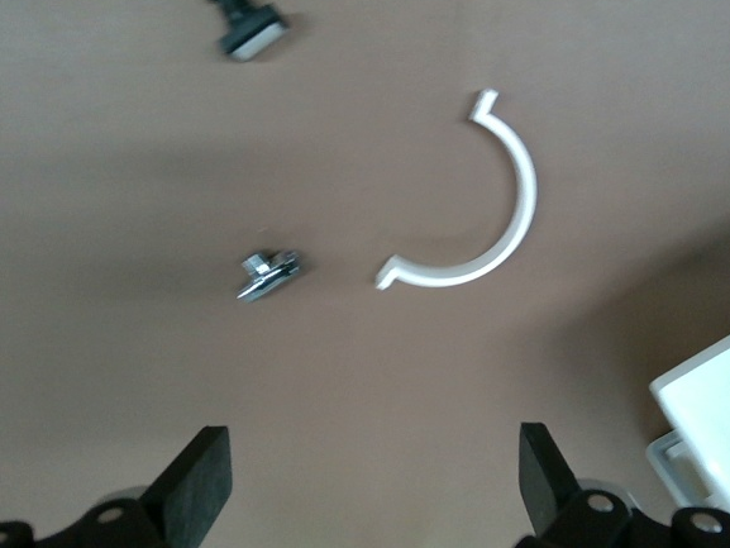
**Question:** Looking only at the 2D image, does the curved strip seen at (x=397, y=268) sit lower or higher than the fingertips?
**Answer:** In the 2D image, the curved strip seen at (x=397, y=268) appears higher than the fingertips.

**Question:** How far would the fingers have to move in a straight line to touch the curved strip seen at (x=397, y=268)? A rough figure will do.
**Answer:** About 11 in from the curved strip seen at (x=397, y=268).

